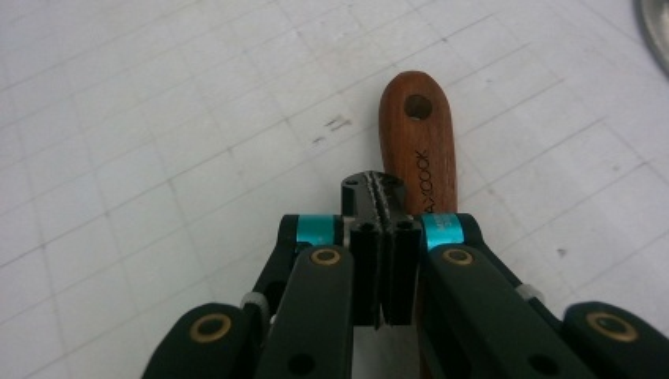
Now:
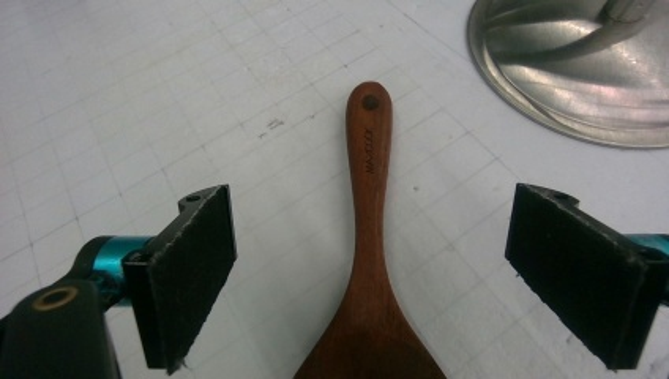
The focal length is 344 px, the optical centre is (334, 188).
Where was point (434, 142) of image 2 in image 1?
[589, 176]
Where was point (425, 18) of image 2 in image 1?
out of view
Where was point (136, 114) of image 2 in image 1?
[135, 91]
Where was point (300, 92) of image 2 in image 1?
[376, 75]
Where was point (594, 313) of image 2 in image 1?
on the gripper
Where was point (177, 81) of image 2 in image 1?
[195, 45]
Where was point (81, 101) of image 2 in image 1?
[60, 66]
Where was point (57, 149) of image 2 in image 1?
[23, 134]
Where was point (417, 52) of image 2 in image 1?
[555, 26]
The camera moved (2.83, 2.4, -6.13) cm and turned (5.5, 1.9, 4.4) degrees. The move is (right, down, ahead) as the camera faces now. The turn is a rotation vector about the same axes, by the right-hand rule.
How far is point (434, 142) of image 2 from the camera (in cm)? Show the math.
Same point in image 1: (589, 176)
Lens distortion: small
Without the rotation = (589, 176) rotated by (-5.5, -1.9, -4.4) degrees = (571, 190)
Shift in x = 571 - 434 = 137 px
Pixels from centre = 571 - 334 = 237 px
Depth = (focal length · move right - pixels from centre · move ahead) / shift = (344 · 2.83 - 237 · (-6.13)) / 137 = (973.52 - (-1452.81)) / 137 = 2426.33 / 137 = 17.7 cm
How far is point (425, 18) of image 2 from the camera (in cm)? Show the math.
Same point in image 1: out of view, so can't triangulate
Depth by eye ≈ 21.7 cm
